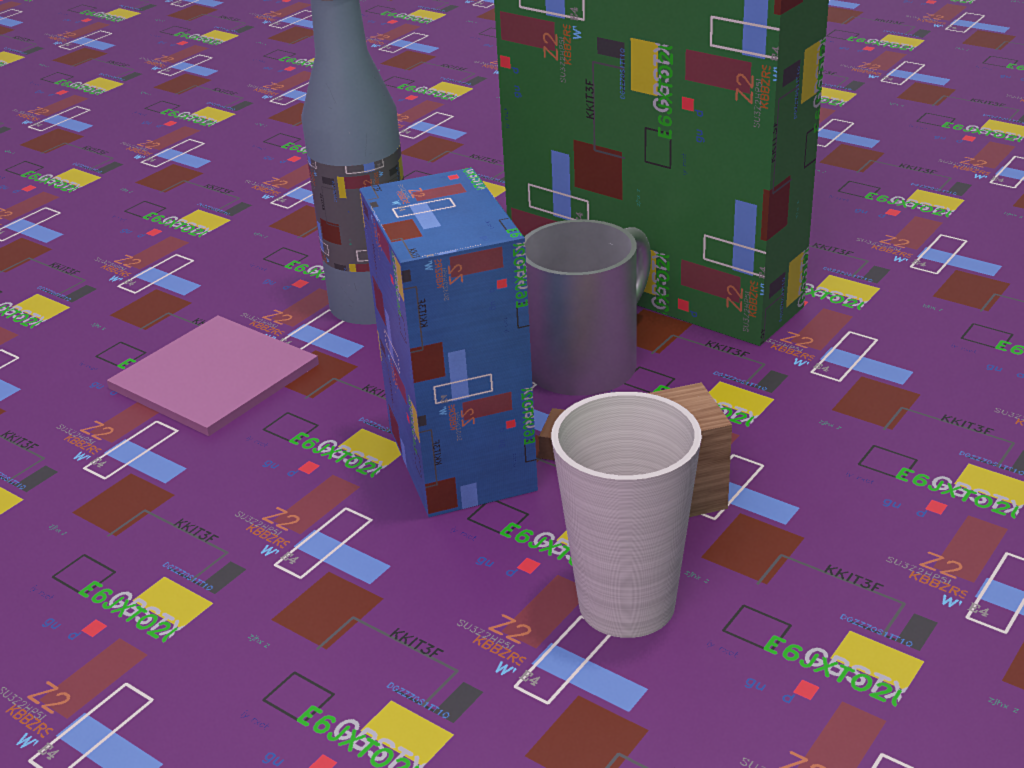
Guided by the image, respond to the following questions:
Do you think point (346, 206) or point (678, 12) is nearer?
point (678, 12)

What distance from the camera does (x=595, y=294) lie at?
0.771 metres

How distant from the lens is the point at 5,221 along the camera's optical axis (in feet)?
3.451

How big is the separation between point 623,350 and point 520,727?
0.915ft

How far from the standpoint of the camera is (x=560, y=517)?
714 mm

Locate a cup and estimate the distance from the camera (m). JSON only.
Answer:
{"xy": [626, 510], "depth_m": 0.583}

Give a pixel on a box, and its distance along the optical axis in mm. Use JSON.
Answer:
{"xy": [453, 337], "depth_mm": 663}

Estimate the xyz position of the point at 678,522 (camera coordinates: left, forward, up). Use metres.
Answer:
(-0.075, 0.601, -0.062)

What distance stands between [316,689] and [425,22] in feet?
3.072

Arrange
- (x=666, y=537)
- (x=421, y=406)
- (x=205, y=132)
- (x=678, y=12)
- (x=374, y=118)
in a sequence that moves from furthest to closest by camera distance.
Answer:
(x=205, y=132)
(x=374, y=118)
(x=678, y=12)
(x=421, y=406)
(x=666, y=537)

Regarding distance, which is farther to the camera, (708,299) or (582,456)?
(708,299)

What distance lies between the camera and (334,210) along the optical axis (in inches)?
33.39

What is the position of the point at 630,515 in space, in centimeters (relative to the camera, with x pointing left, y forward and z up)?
(-5.2, 58.5, -5.8)

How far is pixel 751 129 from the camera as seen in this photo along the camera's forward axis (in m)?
0.771

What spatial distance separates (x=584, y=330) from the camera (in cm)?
78.3

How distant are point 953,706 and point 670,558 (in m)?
0.140

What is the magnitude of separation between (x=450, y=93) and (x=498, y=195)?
0.224 m

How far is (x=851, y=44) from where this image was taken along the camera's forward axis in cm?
128.0

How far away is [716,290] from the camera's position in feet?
2.769
